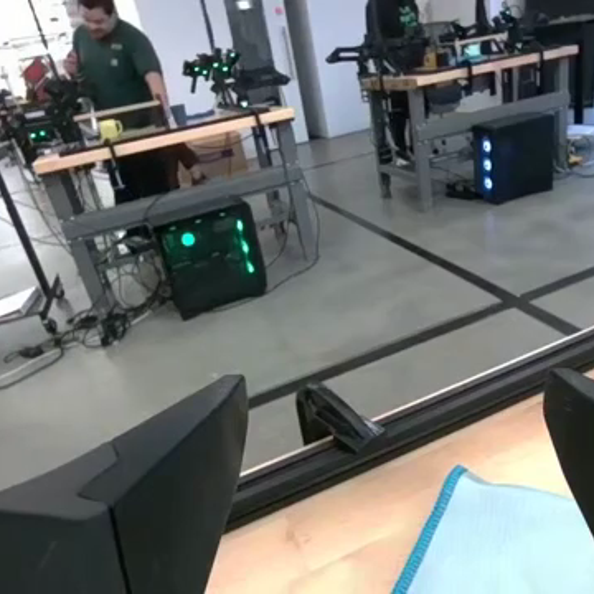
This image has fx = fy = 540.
The gripper should point straight at the blue cloth @ (505, 543). How far must it move in each in-plane direction, in inches? No need to be exact. Spell it out.

right: three inches, then down: six inches

From the fingertips, how far forward (along the gripper axis) is the blue cloth @ (505, 543), in inches? No need to be exact. Spell it out.

five inches

